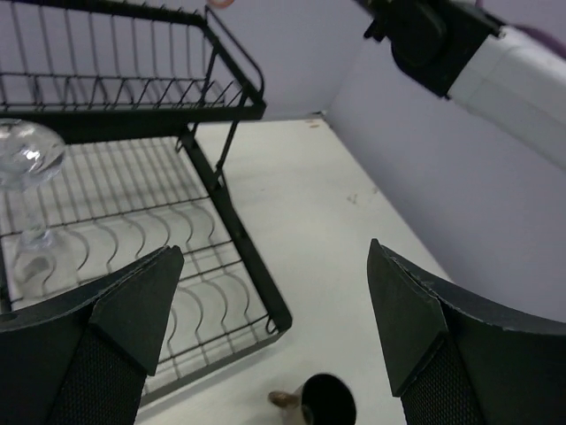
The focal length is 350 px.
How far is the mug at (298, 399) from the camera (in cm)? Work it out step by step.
Actual span ≈ 9.6 cm
Opposite edges: (269, 399), (353, 399)
Span in pixels = 353 − 269 = 84 px
Depth = focal length × actual span ÷ span in pixels = 350 × 9.6 ÷ 84 = 40.0 cm
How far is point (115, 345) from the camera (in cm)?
9.9
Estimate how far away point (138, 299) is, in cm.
11.4
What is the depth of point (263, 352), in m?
0.46
